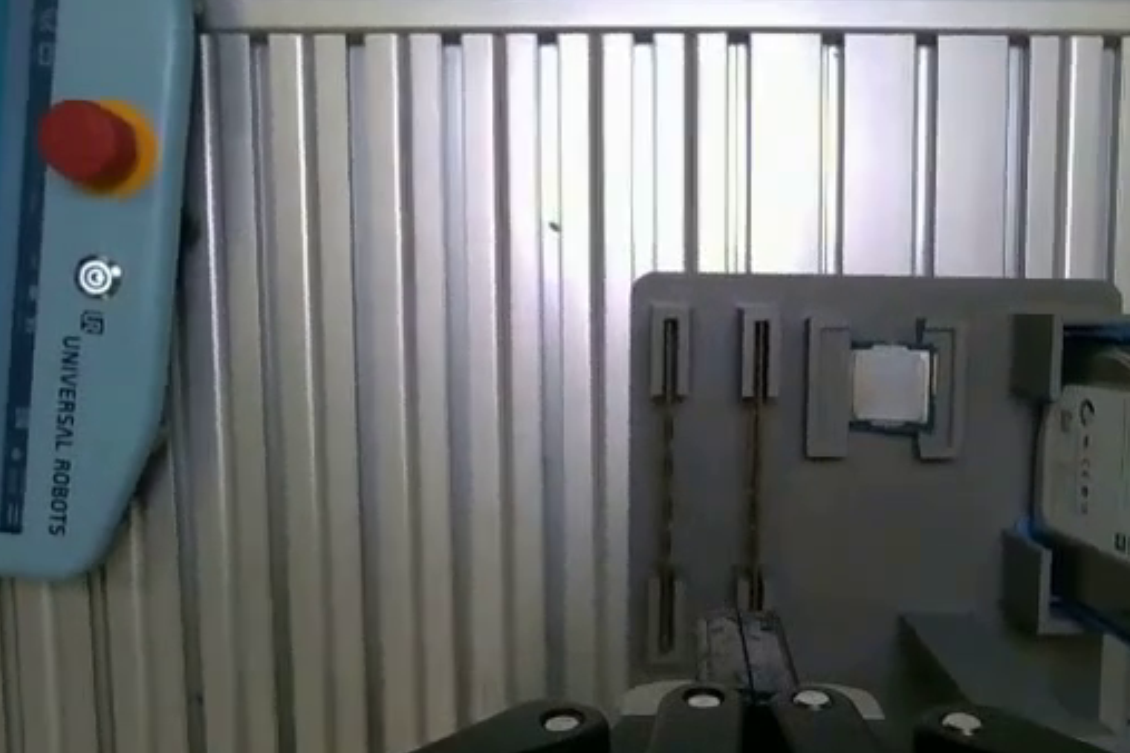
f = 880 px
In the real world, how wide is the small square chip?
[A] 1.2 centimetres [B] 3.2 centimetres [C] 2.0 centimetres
[B] 3.2 centimetres

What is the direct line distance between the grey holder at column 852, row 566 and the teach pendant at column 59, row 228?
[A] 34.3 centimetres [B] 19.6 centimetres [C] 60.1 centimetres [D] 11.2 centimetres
[A] 34.3 centimetres

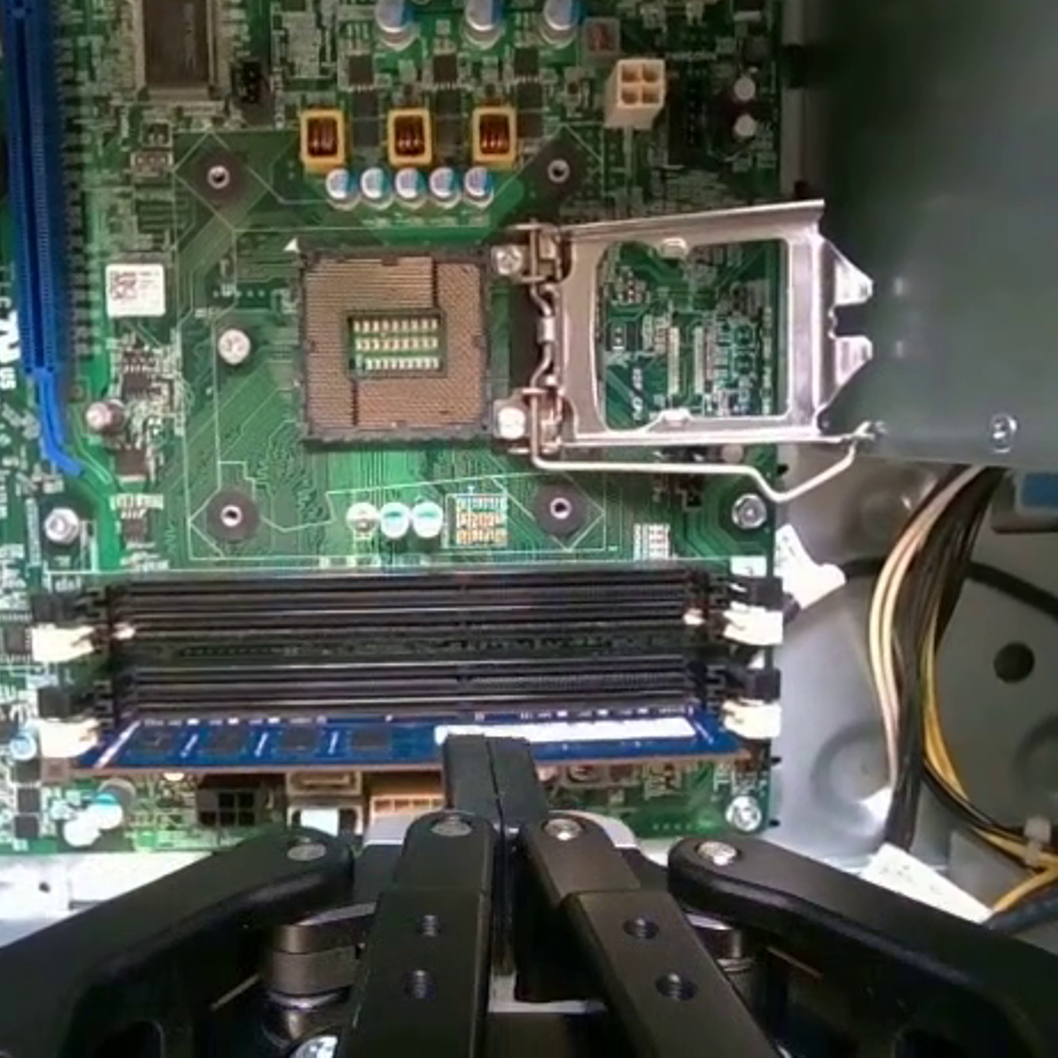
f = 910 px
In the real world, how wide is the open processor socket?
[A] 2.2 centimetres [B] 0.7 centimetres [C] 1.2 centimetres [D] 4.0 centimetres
[D] 4.0 centimetres

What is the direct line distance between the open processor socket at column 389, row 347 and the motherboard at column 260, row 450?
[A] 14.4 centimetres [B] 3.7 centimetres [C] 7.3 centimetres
[B] 3.7 centimetres

